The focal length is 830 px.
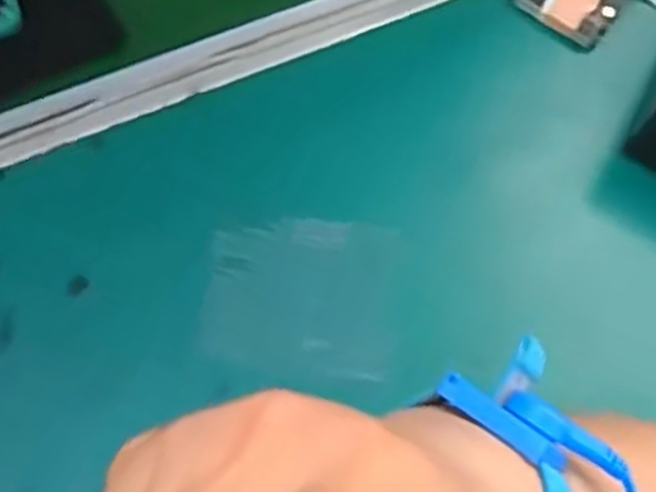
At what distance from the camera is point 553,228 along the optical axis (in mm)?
587

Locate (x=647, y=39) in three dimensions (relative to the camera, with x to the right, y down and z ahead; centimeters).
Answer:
(21.5, -14.1, 56.0)

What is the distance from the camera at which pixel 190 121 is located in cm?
51.9

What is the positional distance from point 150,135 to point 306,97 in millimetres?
110

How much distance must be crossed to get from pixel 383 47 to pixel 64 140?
222 mm

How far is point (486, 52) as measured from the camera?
1.863 feet

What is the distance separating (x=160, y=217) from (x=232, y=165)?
0.058m

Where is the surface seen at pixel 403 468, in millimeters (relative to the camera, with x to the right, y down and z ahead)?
(11, 34, 138)

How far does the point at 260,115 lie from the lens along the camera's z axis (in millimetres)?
541

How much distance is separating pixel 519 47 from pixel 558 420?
1.267 feet

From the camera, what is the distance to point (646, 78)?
0.567 m

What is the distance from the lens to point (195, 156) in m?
0.524

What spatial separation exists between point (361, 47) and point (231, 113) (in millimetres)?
103

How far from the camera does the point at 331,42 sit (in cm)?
55.0

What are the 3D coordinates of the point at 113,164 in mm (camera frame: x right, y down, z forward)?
(-131, -50, 496)

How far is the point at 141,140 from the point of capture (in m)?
0.505

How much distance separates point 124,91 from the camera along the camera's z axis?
1.670 ft

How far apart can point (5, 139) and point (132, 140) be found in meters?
0.076
